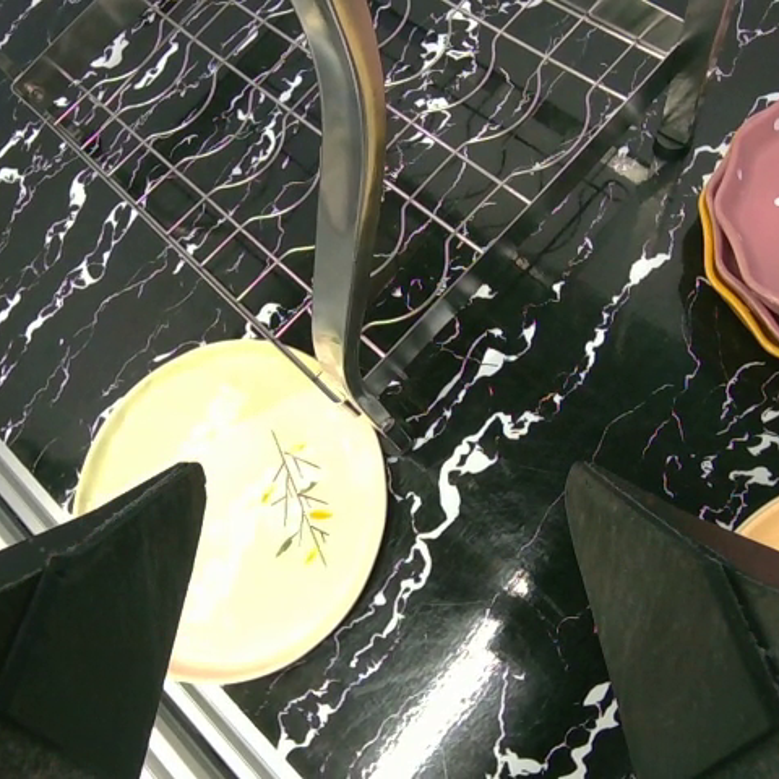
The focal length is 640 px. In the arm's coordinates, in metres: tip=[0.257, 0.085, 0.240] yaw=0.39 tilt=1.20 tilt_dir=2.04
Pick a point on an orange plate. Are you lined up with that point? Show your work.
Orange plate: at (742, 301)
Spot straight below the gripper: (473, 556)
Error right in the picture ≈ 0.154 m
Error up in the picture ≈ 0.128 m
Picture right, in the arm's axes = (cos(yaw), sin(yaw)) = (cos(0.39), sin(0.39)) = (0.925, 0.380)
Picture up, in the arm's axes = (-sin(yaw), cos(yaw)) = (-0.380, 0.925)
Move = error right × picture right + error up × picture up = 0.154 × (0.925, 0.380) + 0.128 × (-0.380, 0.925) = (0.094, 0.177) m
Goal = tip + move = (0.257, 0.085) + (0.094, 0.177) = (0.351, 0.262) m
Distance to move = √(0.094² + 0.177²) = 0.200 m
Lined up (within 0.02 m)? 0.200 ≥ 0.02, so no
